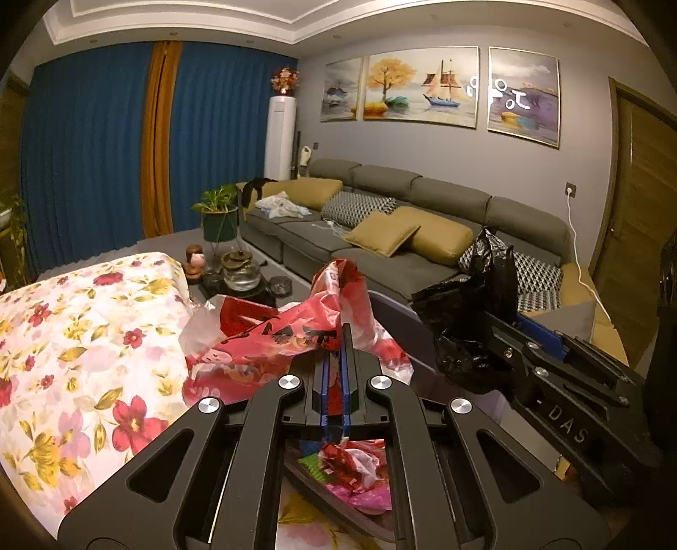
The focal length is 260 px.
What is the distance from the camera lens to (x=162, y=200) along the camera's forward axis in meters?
2.370

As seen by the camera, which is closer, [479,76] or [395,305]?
[395,305]

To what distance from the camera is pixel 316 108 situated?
9.070 feet

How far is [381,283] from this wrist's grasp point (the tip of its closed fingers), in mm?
1253

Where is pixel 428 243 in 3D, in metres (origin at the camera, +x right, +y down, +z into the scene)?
(0.602, -0.171, 1.579)

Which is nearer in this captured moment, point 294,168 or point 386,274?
point 386,274

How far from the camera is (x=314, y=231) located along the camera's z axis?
192.0cm

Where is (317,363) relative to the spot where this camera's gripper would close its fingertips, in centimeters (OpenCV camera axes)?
(-0.6, 0.1, -3.6)

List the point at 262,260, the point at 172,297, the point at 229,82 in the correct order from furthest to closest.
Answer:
the point at 229,82
the point at 262,260
the point at 172,297

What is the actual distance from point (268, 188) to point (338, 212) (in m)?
0.925

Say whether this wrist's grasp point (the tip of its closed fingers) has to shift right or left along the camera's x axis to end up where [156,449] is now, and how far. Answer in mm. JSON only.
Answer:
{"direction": "left", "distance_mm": 47}

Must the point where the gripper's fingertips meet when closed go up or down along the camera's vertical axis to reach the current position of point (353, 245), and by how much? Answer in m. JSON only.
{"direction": "up", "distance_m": 0.195}

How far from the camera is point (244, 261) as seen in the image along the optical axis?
2.761 feet

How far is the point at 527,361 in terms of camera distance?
8.5 centimetres

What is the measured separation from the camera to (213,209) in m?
1.148

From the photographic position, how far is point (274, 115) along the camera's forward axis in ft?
8.961

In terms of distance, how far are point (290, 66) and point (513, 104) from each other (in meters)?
2.894

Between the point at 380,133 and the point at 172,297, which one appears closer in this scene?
the point at 172,297

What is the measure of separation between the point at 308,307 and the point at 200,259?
1.170 m

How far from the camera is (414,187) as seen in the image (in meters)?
1.940

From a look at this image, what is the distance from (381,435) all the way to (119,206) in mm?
3167

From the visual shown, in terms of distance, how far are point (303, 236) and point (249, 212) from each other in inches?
34.06

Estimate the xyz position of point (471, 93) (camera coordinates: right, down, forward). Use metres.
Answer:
(1.102, -1.415, 1.489)

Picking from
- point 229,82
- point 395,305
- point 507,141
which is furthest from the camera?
point 229,82

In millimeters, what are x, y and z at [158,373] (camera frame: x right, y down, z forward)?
(-199, 118, 225)

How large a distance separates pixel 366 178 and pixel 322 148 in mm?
982

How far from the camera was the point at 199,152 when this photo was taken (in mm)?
2479
